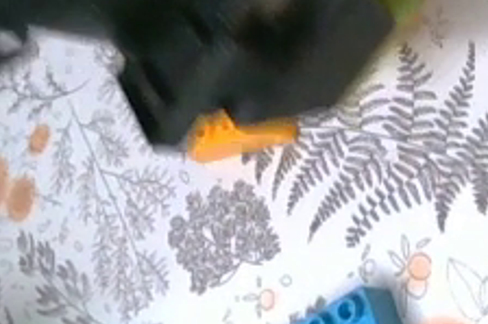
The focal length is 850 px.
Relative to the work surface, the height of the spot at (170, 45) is one hundred fifty millimetres.
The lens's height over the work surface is two hundred ninety-three millimetres.
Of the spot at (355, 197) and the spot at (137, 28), the spot at (355, 197) is lower.
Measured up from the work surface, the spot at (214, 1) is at one hundred fifty millimetres.
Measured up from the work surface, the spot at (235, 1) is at one hundred fifty millimetres.
